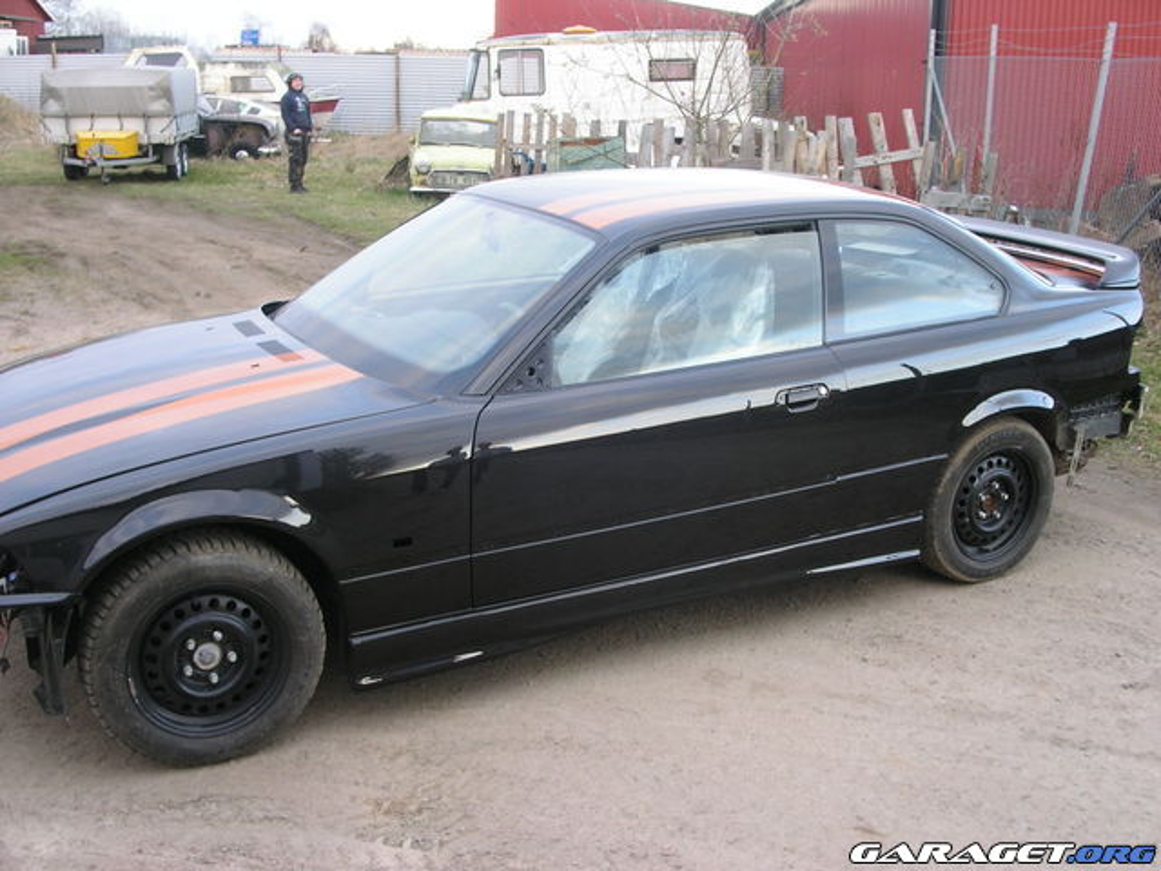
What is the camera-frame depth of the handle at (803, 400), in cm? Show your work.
Opposite edges: (775, 403), (830, 394)
True size across the line of sight ≈ 16.8 cm
Size in the image = sqrt((830 - 775)^2 + (403 - 394)^2) = 56 px
Focal length ≈ 1270 px
Depth = focal length * true size / size in the image = 1270 * 16.8 / 56 = 381.0 cm
